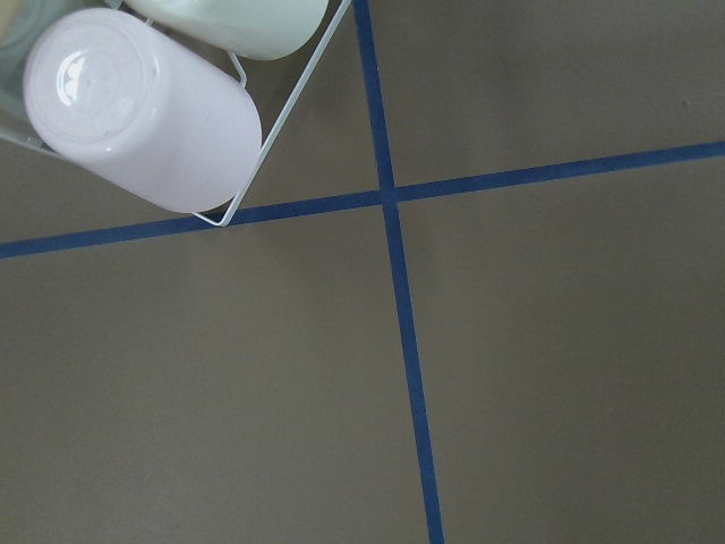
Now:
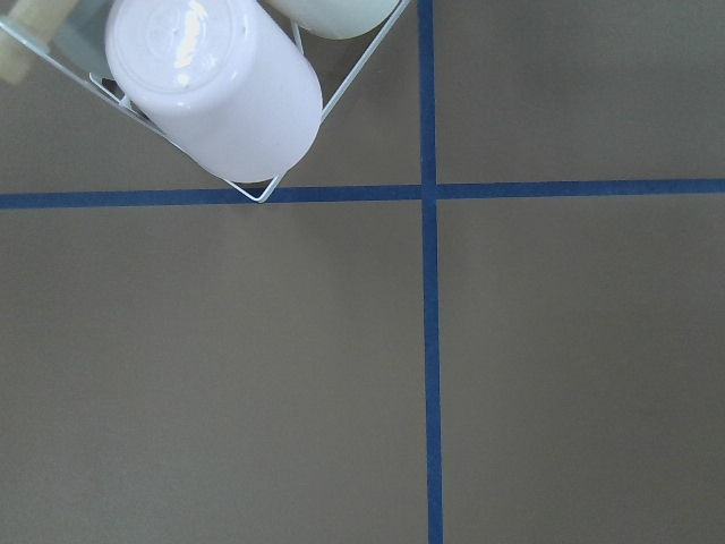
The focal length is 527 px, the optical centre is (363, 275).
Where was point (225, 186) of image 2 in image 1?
[185, 215]
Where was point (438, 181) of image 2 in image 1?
[397, 184]
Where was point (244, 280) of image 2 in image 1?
[216, 305]
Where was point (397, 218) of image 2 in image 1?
[359, 225]
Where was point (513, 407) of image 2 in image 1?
[498, 398]
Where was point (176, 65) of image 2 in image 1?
[94, 114]
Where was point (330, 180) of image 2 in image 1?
[289, 196]
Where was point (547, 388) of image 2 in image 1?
[529, 375]
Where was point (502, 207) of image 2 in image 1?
[463, 202]
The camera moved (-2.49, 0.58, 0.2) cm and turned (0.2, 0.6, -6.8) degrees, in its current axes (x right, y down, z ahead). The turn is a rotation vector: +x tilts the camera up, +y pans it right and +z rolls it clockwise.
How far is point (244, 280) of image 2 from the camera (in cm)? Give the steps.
Same point in image 1: (216, 305)
Lens distortion: small
Corrected for the turn = (216, 305) rotated by (-0.2, -0.6, 6.8) degrees = (207, 289)
Shift in x = 207 - 244 = -37 px
Pixels from centre = 207 - 363 = -156 px
Depth = (focal length * move right - pixels from centre * move ahead) / shift = (527 * (-2.49) - (-156) * 0.2) / (-37) = (-1312.23 - (-31.2)) / (-37) = -1281.03 / (-37) = 34.6 cm
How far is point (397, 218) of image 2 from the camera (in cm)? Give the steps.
Same point in image 1: (359, 225)
Lens distortion: small
Corrected for the turn = (359, 225) rotated by (-0.2, -0.6, 6.8) degrees = (359, 226)
Shift in x = 359 - 397 = -38 px
Pixels from centre = 359 - 363 = -4 px
Depth = (focal length * move right - pixels from centre * move ahead) / shift = (527 * (-2.49) - (-4) * 0.2) / (-38) = (-1312.23 - (-0.8)) / (-38) = -1311.43 / (-38) = 34.5 cm
